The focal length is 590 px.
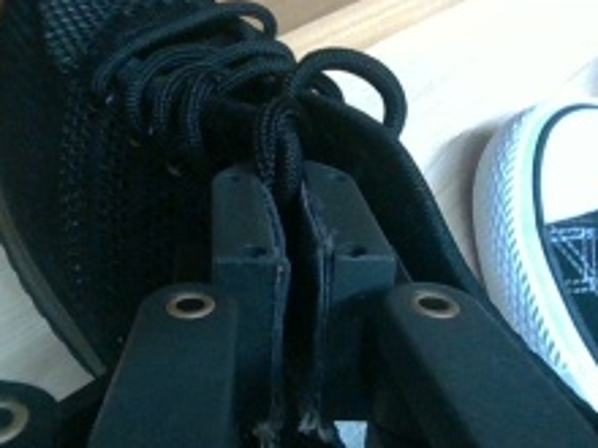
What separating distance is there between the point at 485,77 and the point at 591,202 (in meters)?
0.10

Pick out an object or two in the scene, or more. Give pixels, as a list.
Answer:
- black shoe [148, 112]

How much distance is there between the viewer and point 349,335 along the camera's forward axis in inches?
3.37

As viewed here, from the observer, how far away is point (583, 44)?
1.041 feet

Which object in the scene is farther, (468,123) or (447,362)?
(468,123)

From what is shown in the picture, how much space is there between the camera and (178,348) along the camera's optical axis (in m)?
0.07

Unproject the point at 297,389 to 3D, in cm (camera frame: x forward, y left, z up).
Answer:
(9.0, 0.1, -2.5)

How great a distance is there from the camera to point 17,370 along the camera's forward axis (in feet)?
0.64

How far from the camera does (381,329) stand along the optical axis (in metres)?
0.08

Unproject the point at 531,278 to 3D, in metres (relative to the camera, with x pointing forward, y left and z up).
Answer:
(0.221, -0.081, -0.019)

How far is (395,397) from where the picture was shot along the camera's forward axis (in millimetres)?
78

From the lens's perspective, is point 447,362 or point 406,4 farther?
point 406,4

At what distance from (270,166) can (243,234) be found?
0.02 m

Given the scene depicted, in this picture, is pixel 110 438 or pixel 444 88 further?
pixel 444 88

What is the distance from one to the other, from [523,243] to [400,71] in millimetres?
104

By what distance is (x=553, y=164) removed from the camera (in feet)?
0.75

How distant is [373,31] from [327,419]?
0.764ft

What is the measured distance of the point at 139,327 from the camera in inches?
2.71
